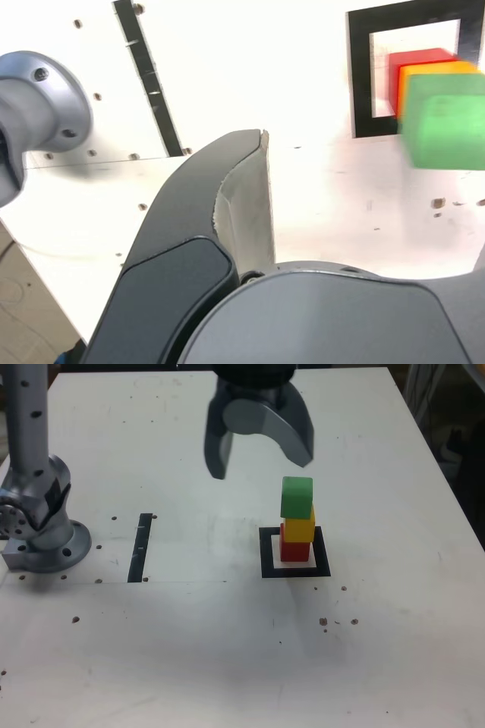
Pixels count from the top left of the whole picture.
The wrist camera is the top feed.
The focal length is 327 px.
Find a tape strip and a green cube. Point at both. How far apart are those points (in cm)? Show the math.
Tape strip: at (149, 76), depth ≈ 30.3 cm
Green cube: at (454, 121), depth ≈ 15.6 cm
Difference across the image ≈ 20.8 cm
Depth difference = 30.3 − 15.6 = 14.7 cm
Straight-line distance = √(difference across the image² + depth difference²) = √(20.8² + 14.7²) = 25.5 cm
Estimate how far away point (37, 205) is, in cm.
41.6
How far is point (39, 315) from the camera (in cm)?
219.7
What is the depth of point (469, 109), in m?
0.152
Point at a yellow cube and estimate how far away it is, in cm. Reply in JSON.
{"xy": [434, 69], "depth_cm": 20.0}
